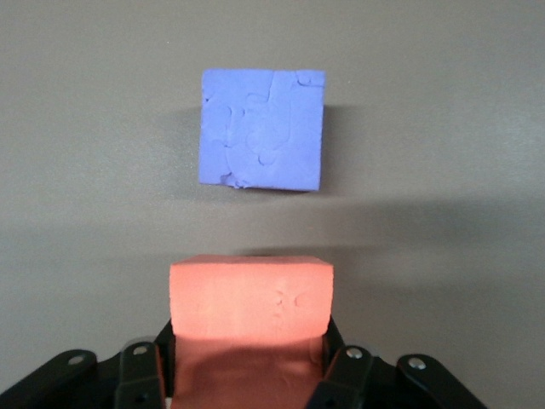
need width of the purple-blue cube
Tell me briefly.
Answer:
Something like 2.4in.
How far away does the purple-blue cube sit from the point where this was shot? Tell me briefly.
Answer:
6.5in from the camera.
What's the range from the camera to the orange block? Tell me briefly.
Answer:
I'd estimate 5.0in.
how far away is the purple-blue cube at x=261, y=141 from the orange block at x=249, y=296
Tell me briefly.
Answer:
Roughly 3.0in.
